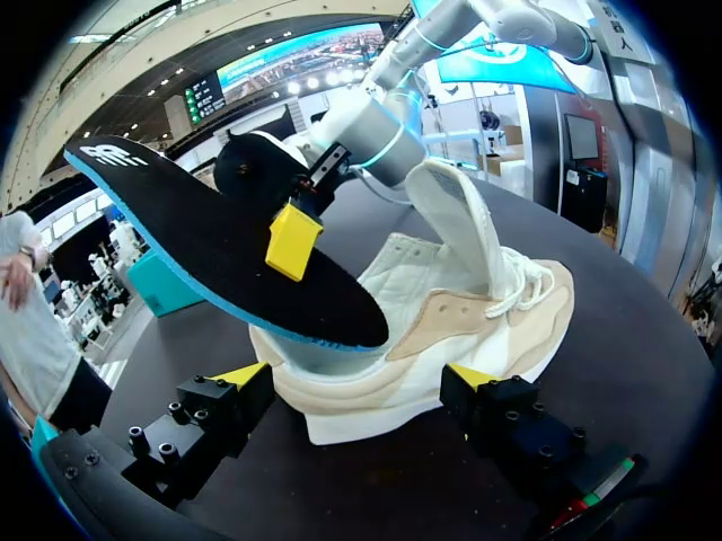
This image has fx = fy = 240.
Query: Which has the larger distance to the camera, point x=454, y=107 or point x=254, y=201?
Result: point x=454, y=107
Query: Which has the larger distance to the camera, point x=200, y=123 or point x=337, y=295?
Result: point x=200, y=123
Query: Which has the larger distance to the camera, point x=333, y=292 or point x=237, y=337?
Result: point x=237, y=337
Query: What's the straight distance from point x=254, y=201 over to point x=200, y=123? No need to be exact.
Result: 7453 mm
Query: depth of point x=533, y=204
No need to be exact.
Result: 413 mm
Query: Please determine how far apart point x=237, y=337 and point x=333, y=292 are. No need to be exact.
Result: 251 mm
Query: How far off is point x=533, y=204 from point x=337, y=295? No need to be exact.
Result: 521 mm
